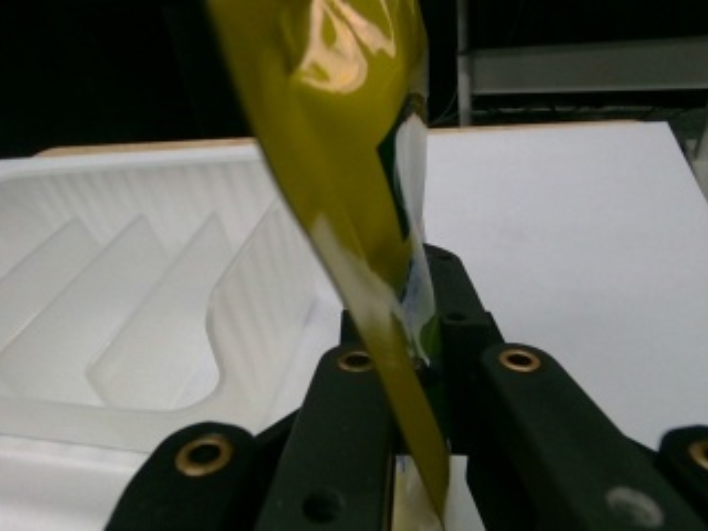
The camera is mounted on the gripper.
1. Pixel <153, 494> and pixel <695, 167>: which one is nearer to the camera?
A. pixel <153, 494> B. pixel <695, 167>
A
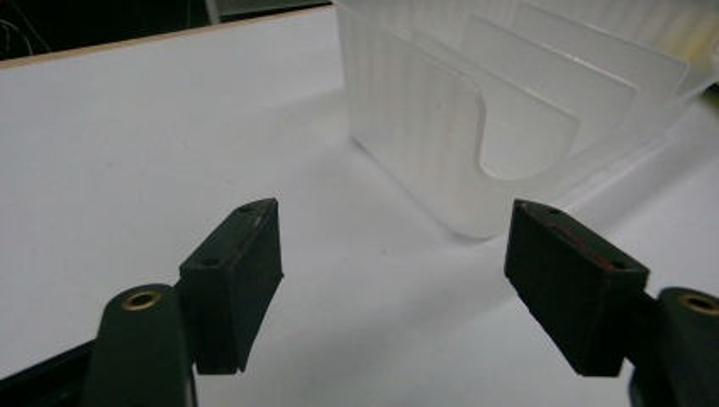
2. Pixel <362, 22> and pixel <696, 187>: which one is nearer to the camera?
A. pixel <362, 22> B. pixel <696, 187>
A
